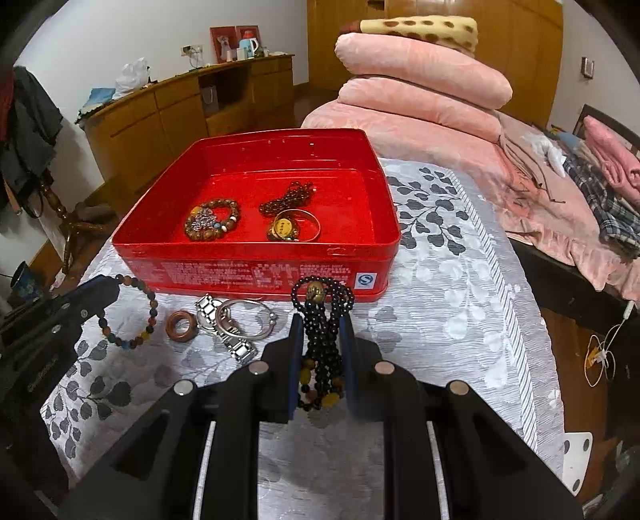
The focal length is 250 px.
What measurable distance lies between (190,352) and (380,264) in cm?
16.5

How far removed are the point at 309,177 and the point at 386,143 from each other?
1.429 ft

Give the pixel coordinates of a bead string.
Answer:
[285, 197]

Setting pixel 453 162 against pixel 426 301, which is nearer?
pixel 426 301

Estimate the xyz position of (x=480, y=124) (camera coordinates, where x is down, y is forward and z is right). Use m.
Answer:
(-0.489, 0.631, 0.560)

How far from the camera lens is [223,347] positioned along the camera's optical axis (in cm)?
17.8

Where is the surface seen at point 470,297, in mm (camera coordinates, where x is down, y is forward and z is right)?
(34, 204, 143)

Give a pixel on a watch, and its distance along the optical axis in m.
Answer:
(227, 332), 0.172 m

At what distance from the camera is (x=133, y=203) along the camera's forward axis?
1217 millimetres

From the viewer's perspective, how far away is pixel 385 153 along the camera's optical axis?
66.7 centimetres

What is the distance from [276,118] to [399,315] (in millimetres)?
2378

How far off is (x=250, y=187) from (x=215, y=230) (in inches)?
4.08

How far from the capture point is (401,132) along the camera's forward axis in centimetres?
65.0

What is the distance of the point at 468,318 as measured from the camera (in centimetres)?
19.0

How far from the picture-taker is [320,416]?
145mm

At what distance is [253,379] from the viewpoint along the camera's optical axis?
0.232 feet

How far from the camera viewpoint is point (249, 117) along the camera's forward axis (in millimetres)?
1834

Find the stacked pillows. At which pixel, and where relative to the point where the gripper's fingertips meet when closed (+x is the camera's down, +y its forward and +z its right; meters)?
(420, 92), offset (-0.626, 0.523, 0.341)

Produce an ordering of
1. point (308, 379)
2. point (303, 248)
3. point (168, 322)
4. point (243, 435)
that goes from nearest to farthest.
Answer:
point (243, 435) < point (308, 379) < point (303, 248) < point (168, 322)

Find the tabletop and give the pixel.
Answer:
(440,280)

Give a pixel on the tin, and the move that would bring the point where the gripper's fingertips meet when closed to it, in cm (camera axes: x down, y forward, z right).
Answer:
(255,275), offset (-2.7, 5.1, -5.0)

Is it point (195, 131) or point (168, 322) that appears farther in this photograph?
point (195, 131)

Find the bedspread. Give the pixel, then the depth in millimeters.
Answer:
(460, 288), 211 millimeters
